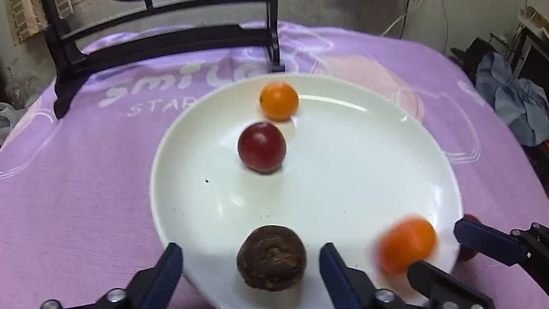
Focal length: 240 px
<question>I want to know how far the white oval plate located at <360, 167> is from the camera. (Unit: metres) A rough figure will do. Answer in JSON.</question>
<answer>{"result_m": 0.20}</answer>
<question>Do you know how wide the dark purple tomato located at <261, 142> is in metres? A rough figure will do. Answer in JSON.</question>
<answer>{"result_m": 0.04}</answer>
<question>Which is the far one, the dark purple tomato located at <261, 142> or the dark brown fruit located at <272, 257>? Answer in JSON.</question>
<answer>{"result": "dark purple tomato"}</answer>
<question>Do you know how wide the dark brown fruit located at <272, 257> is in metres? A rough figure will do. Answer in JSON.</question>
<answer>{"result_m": 0.04}</answer>
